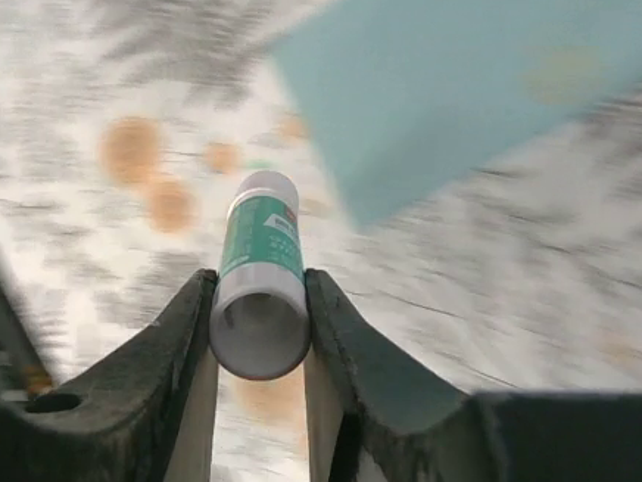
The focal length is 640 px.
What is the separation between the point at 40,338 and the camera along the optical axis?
13.99 inches

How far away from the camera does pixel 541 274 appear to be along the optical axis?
0.284m

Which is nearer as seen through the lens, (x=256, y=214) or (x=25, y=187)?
(x=256, y=214)

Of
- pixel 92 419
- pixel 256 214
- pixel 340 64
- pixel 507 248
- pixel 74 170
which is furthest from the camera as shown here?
pixel 74 170

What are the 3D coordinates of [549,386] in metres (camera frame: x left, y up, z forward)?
(-0.096, -0.061, 0.282)

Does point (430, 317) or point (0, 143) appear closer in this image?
point (430, 317)

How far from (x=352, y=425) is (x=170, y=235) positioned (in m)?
0.277

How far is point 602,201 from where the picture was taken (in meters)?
0.278

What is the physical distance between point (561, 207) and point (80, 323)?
0.253 meters

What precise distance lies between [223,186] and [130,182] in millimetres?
56

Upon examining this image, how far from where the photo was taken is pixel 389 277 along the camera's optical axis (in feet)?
0.990

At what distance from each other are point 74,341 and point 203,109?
0.485 feet

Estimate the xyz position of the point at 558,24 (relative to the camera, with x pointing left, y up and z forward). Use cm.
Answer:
(-10.4, 9.5, 28.4)

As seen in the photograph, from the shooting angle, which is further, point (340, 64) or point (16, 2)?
point (16, 2)

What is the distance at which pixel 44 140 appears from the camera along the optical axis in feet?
1.175

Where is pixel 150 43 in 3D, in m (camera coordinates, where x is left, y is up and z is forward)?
(0.094, 0.109, 0.340)

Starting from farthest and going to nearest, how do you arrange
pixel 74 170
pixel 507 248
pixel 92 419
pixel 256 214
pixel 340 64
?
pixel 74 170 > pixel 340 64 > pixel 507 248 > pixel 256 214 > pixel 92 419

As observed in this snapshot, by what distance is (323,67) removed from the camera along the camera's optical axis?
31.3 cm

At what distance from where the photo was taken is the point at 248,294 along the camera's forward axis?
11.6 cm

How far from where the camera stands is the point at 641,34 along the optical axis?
0.275 meters

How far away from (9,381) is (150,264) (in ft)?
0.383

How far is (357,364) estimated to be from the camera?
0.091 m

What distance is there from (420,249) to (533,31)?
0.109m
